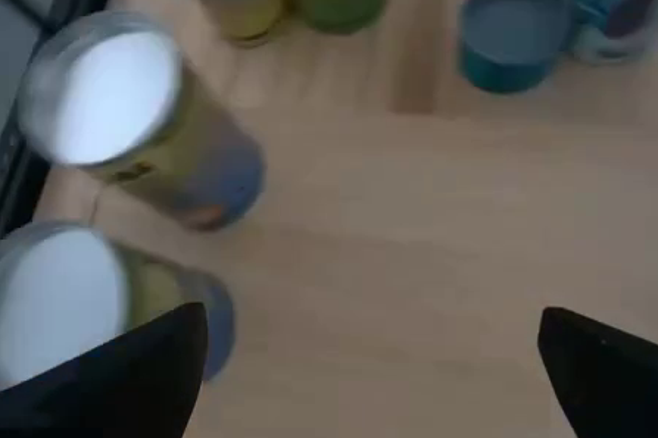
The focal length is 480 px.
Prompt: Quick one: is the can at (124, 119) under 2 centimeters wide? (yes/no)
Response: No

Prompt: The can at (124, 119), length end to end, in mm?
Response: 115 millimeters

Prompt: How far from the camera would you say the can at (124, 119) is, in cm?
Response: 18.0 centimeters

